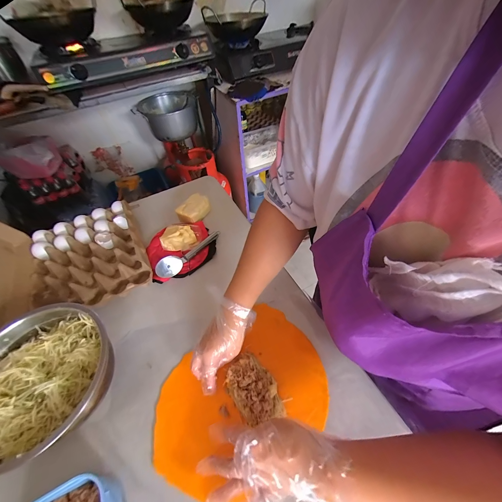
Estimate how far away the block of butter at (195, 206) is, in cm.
62.7
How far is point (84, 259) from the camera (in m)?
0.51
